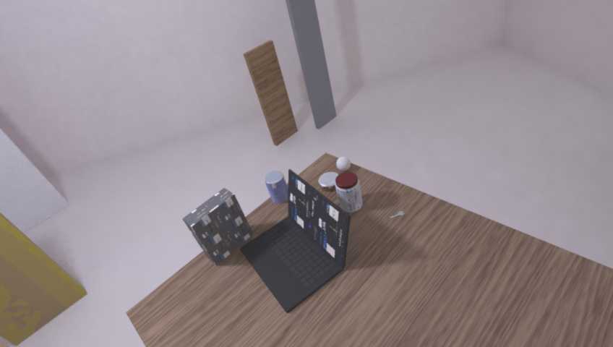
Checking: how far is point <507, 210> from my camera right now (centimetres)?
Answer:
The image puts point <507, 210> at a depth of 208.9 cm.
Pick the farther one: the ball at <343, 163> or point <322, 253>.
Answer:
Comparing how far the ball at <343, 163> and point <322, 253> are from the camera, the farther is the ball at <343, 163>.
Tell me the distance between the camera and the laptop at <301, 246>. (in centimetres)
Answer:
Relative to the camera, the laptop at <301, 246> sits at a depth of 112.3 cm.
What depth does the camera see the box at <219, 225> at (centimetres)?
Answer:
The camera is separated from the box at <219, 225> by 110.6 cm.
